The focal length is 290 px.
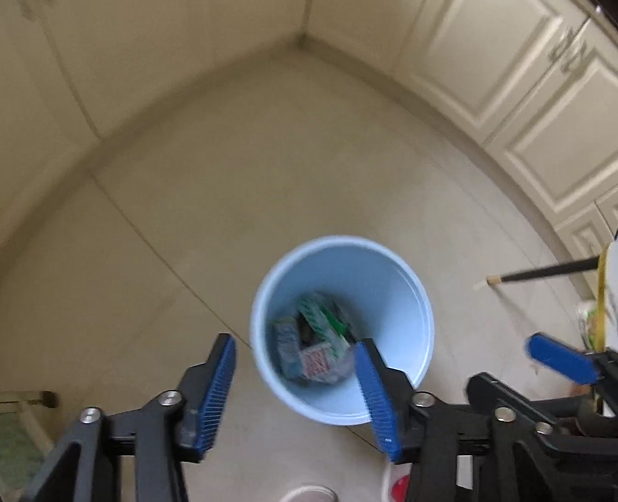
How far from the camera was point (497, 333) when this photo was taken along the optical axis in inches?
18.68

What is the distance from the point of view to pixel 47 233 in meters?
0.36

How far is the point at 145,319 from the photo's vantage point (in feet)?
1.18

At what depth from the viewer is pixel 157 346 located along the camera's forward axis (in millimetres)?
350

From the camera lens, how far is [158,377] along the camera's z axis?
0.33m

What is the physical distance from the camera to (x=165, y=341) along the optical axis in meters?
0.35

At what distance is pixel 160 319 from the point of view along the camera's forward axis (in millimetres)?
364

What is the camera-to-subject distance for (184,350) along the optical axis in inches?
14.00
